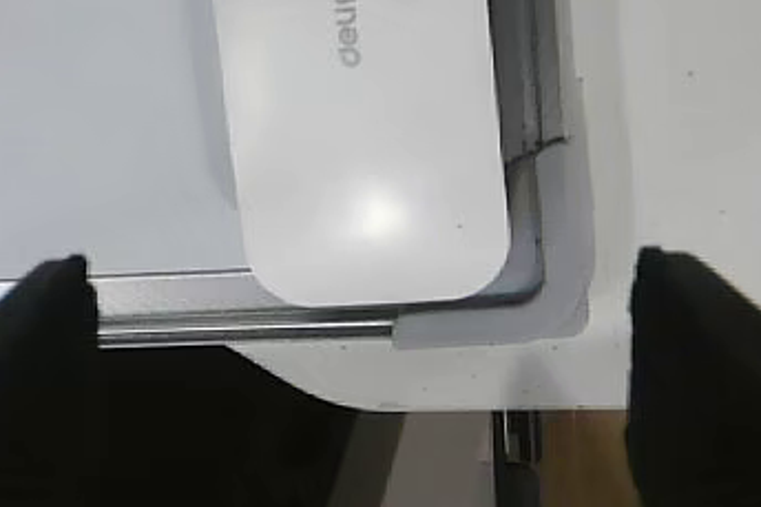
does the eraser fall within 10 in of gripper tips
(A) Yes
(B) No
A
